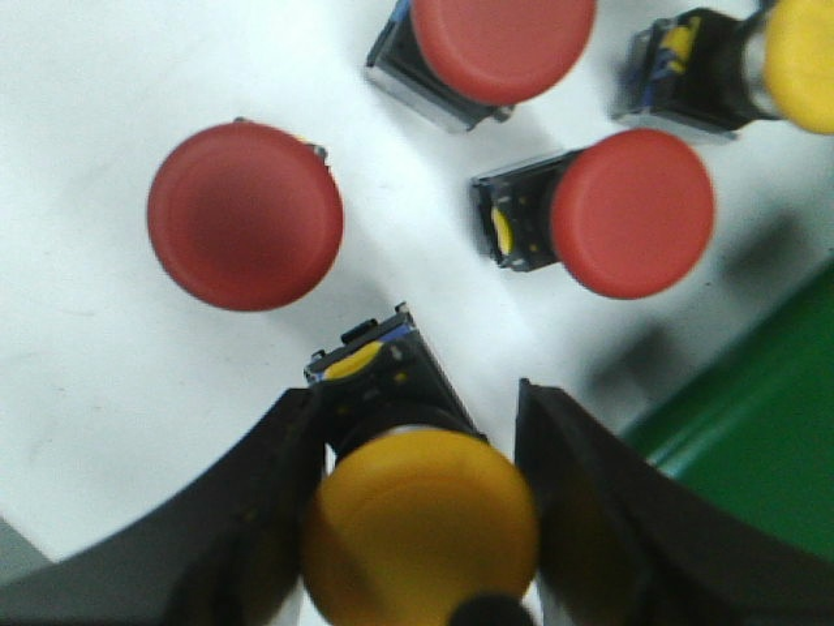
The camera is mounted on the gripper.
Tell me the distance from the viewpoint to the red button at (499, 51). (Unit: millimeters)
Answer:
Around 131 millimeters
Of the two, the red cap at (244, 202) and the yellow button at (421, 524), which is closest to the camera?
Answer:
The yellow button
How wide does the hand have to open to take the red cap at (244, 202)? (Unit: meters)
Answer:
Around 0.038 meters
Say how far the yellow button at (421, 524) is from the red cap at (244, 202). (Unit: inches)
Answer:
Around 2.8 inches
